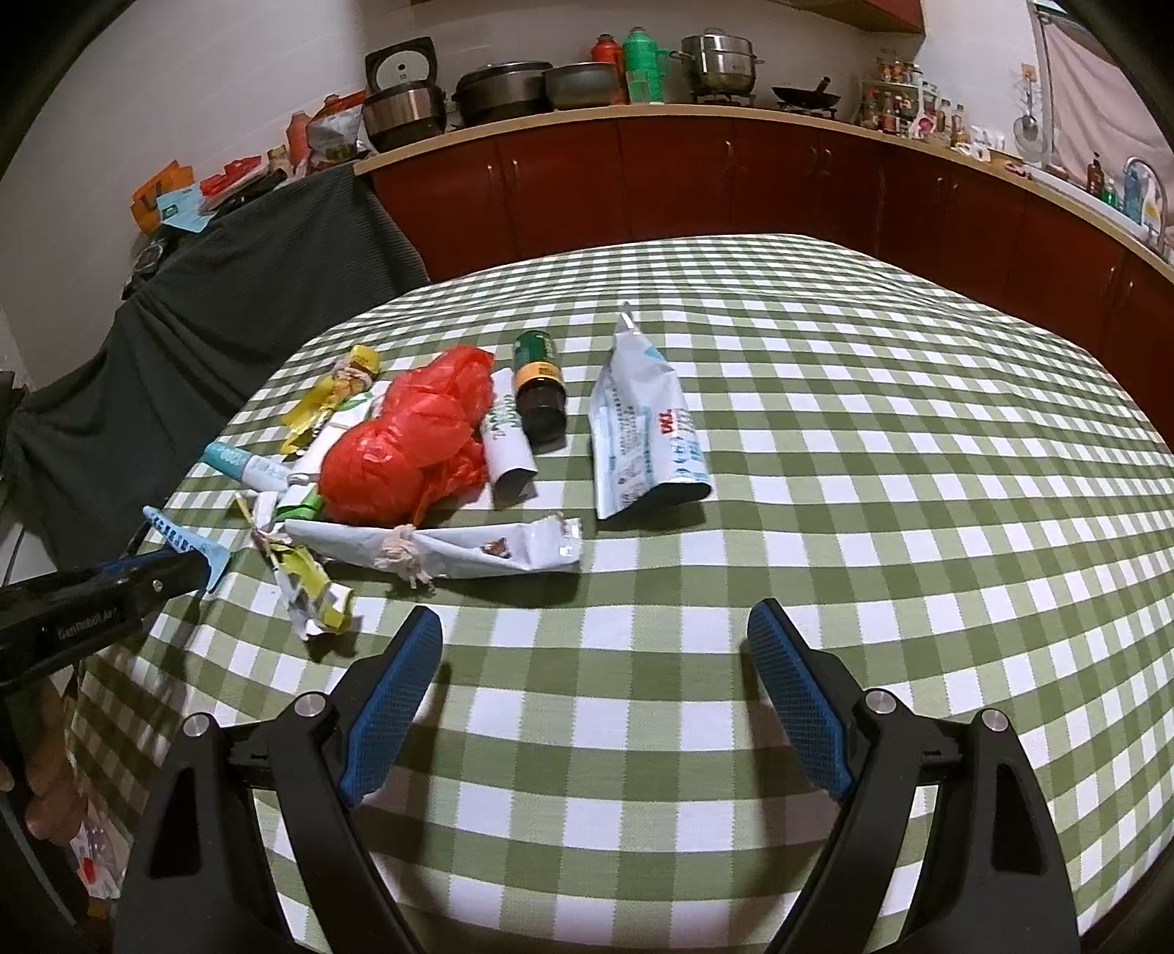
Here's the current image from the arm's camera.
Estimate the camera-relative 3D coordinates of the small dark bottle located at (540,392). Units: inches. Axes: x right, y down, z forward.
(-0.9, -1.7, 7.3)
Tell me the x, y and z of the white pouch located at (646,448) as seen from the camera, in inches, with x right, y down, z forward.
(0.7, -0.6, 6.2)
